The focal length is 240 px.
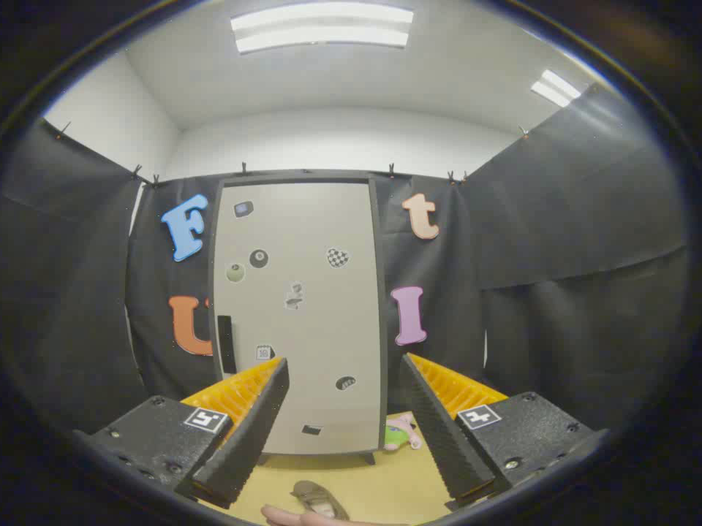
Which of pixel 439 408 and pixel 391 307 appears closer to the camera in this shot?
pixel 439 408

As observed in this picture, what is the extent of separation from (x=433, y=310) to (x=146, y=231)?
174.2 cm

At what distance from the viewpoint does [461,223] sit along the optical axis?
1180 mm

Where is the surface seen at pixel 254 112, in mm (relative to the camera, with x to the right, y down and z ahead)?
(-888, -1671, 1715)

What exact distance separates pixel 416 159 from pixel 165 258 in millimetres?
1859

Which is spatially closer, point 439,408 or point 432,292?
point 439,408

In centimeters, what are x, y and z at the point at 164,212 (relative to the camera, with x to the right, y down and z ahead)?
(-110.5, -36.8, 108.8)

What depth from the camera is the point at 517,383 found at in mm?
727

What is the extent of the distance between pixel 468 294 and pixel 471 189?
627mm

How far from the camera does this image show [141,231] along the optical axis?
3.264 ft

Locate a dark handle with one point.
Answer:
(227, 343)

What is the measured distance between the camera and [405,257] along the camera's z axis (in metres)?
1.29

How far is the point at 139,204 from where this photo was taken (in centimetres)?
102.3

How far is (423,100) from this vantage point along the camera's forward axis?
1.62 metres

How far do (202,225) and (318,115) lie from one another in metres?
1.48

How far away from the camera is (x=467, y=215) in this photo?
1.15m

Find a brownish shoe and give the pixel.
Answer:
[318,499]

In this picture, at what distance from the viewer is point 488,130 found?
1.80 m

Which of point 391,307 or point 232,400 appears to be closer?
point 232,400

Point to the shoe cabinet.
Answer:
(300,307)
